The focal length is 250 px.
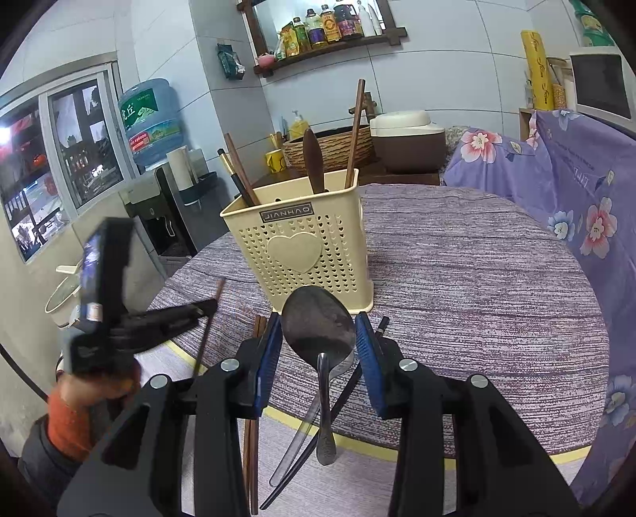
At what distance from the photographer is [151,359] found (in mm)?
287

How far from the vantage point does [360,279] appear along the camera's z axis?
0.853 feet

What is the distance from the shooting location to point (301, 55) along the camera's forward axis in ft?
2.750

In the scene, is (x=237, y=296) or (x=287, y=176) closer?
(x=237, y=296)

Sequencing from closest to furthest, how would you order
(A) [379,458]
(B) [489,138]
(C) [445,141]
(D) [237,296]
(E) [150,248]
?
1. (A) [379,458]
2. (D) [237,296]
3. (B) [489,138]
4. (C) [445,141]
5. (E) [150,248]

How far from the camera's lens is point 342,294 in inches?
10.85

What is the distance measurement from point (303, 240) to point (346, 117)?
1.054 m

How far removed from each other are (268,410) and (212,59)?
3.994 ft

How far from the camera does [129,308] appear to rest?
92.0 cm

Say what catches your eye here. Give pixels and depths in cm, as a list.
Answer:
- big steel spoon (320, 330): 10.7 cm

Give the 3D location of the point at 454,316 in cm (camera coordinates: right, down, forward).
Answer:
(15.1, 6.7, 23.7)

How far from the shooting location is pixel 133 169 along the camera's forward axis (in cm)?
94.0

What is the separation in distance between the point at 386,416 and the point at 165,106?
46.98 inches

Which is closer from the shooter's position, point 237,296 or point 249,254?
point 249,254

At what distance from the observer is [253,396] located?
2.61 inches

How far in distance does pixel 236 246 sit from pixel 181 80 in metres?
0.914

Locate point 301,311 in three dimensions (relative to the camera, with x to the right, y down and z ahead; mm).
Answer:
(-8, 25, 110)

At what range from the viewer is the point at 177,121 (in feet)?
2.780
